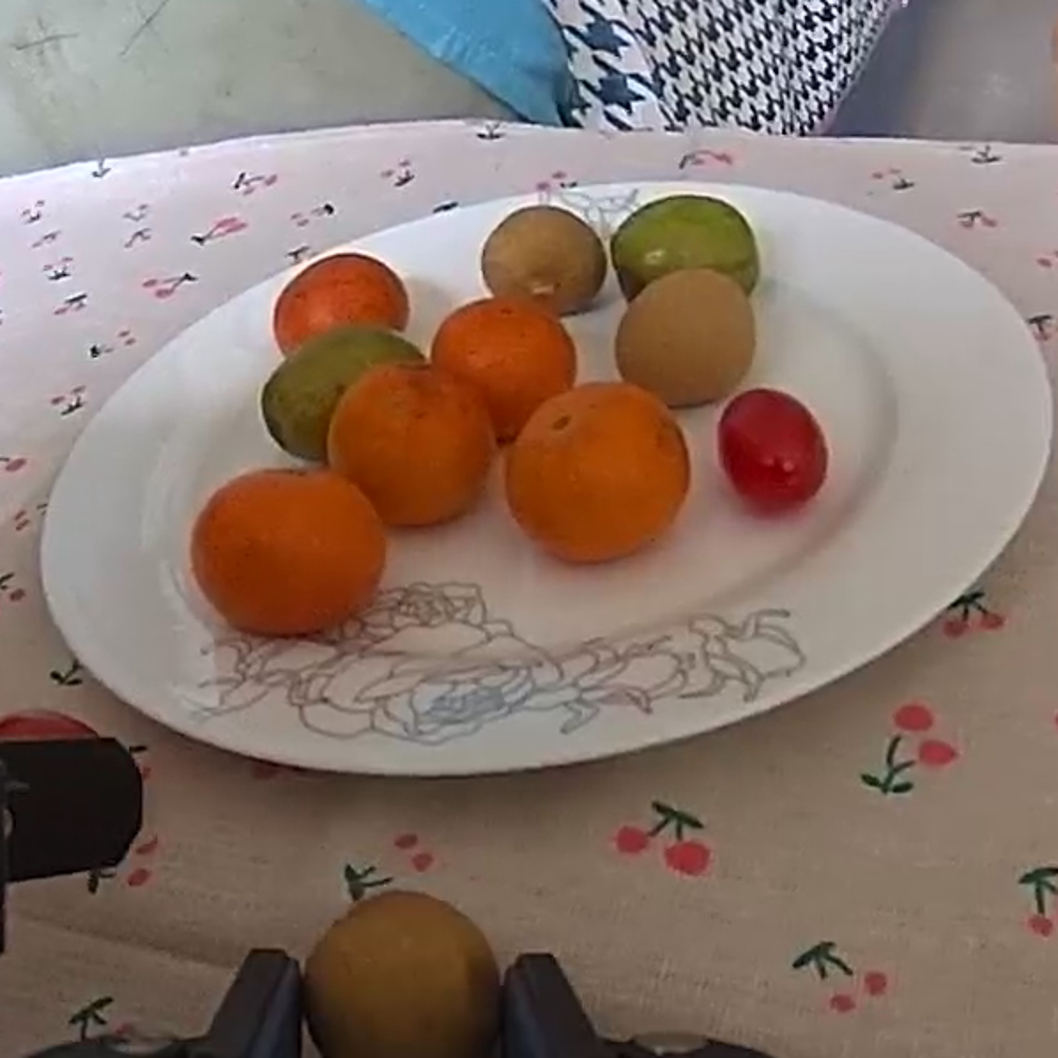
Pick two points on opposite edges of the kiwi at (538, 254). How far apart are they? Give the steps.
Real span ≈ 2.9 cm
Opposite edges: (488, 239), (608, 275)
Span in the image = sqrt((608 - 488)^2 + (275 - 239)^2) = 125 px
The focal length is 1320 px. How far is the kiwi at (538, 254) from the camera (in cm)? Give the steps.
Distance from the camera = focal length * real span / span in the image = 1320 * 2.9 / 125 = 30.6 cm
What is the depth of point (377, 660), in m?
0.22
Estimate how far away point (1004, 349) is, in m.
0.24
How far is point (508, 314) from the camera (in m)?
0.26
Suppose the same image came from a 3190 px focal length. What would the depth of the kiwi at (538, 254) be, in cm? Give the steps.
Distance from the camera = focal length * real span / span in the image = 3190 * 2.9 / 125 = 74.0 cm
